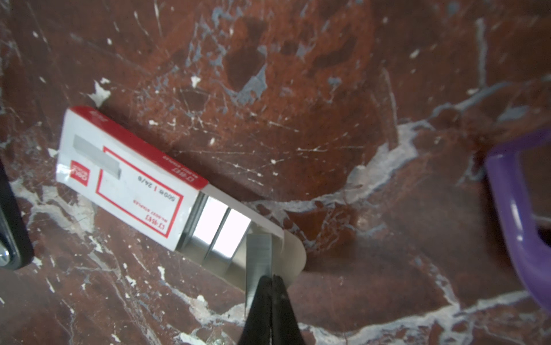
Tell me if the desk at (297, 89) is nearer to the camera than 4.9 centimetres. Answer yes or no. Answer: No.
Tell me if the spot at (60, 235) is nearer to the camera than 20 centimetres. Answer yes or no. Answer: Yes.
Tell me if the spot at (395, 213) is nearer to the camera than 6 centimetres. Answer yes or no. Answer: No.
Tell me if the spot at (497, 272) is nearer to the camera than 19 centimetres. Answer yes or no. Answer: Yes.
